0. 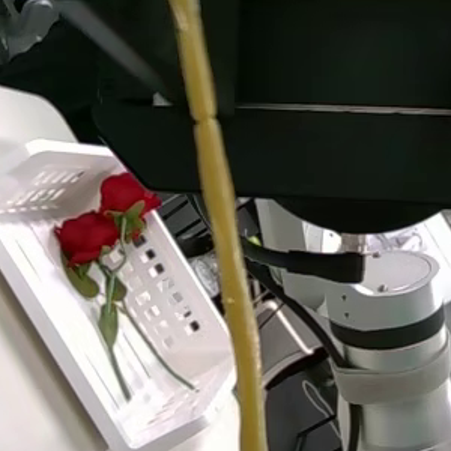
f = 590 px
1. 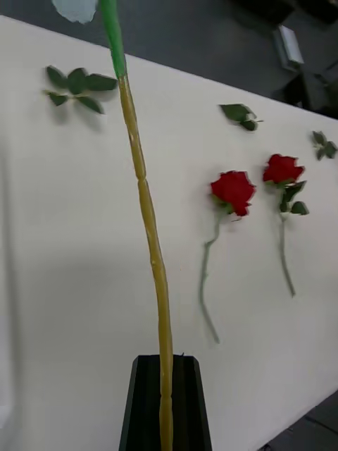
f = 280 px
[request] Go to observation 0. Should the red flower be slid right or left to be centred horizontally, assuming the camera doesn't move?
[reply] Right.
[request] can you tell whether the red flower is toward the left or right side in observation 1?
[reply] Right.
